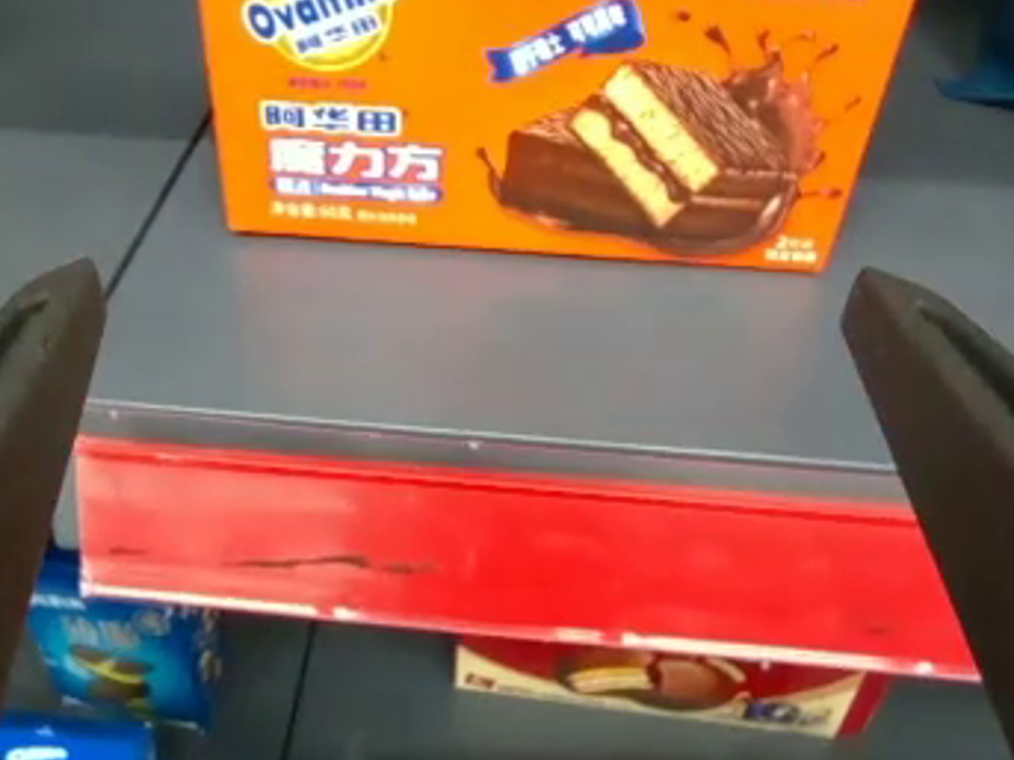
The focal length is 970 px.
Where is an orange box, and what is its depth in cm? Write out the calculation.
Location: (551, 48)
Edge pixels: (208, 46), (888, 70)
Size in pixels = √((888 − 208)² + (70 − 46)²) = 680 px
Physical size ≈ 16.5 cm
Depth = focal length × physical size / size in pixels = 970 × 16.5 / 680 = 23.5 cm
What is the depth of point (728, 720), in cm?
59.3
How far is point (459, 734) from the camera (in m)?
0.583
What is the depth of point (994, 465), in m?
0.092
